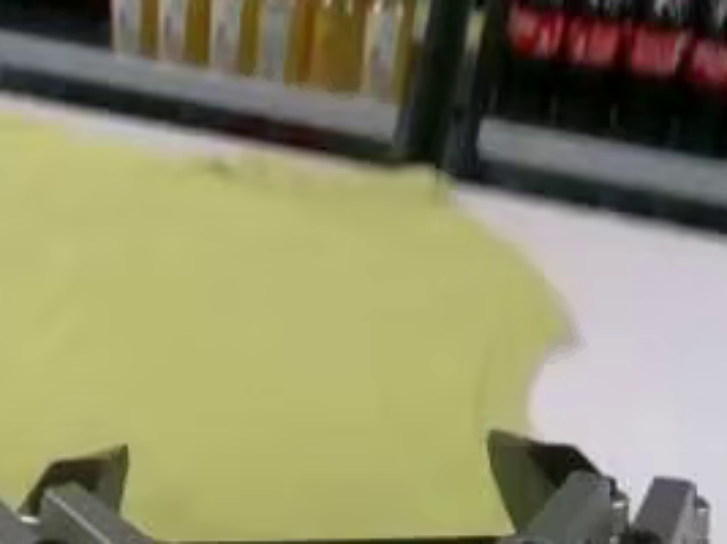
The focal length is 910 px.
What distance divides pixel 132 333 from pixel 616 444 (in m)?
0.182

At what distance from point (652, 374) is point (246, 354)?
0.160 m

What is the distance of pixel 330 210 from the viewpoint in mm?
455

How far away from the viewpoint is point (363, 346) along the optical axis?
1.154ft

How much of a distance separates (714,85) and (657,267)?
0.336 meters

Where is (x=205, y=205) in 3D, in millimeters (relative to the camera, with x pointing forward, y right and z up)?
(446, -79, 33)

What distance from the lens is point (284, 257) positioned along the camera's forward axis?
407 mm

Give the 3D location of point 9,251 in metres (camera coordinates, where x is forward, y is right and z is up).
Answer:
(0.385, -0.156, 0.009)

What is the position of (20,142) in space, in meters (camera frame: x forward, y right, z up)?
(0.487, -0.191, 0.072)

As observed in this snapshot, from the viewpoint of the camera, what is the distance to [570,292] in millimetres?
417

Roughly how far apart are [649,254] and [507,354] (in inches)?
5.47

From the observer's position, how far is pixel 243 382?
0.323 metres

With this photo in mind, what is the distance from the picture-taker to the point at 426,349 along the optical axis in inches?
13.99

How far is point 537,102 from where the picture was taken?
29.39 inches

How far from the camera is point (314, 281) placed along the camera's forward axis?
1.286 ft

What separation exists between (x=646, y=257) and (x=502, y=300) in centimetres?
10.2

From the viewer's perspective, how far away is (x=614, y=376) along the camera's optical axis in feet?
1.178
